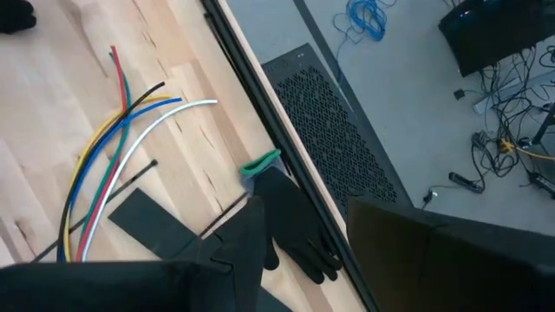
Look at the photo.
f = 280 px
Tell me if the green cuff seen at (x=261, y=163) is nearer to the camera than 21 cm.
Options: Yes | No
No
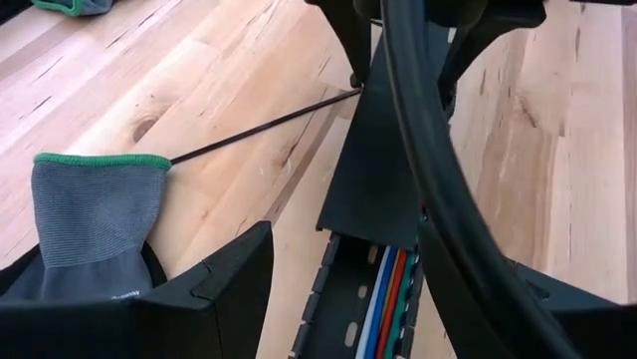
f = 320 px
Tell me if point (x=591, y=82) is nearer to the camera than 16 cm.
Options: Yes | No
No
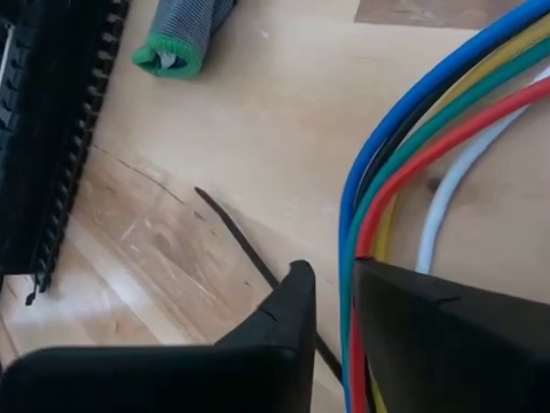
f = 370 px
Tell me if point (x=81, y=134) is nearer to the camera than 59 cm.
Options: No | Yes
Yes
